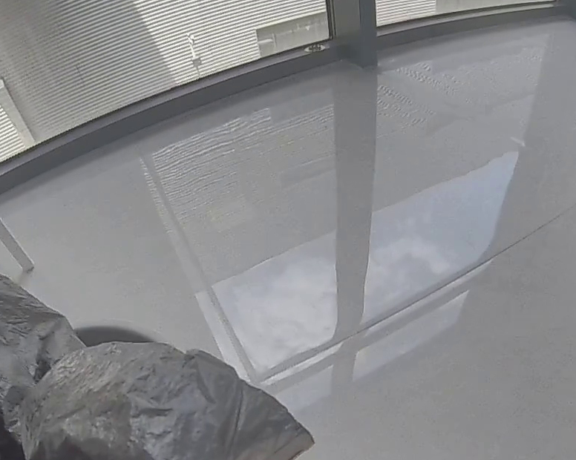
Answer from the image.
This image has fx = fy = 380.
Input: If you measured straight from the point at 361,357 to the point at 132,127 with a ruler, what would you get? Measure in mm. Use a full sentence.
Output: The straight-line distance between the point at 361,357 and the point at 132,127 is 918 mm.
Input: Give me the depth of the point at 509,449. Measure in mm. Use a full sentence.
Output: The point at 509,449 appears at a camera distance of 399 mm.
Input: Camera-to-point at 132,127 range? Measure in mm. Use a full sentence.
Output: The distance between the lens and the point at 132,127 is 1063 mm.
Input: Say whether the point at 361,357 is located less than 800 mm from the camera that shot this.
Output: yes
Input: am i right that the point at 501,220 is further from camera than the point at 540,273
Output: yes
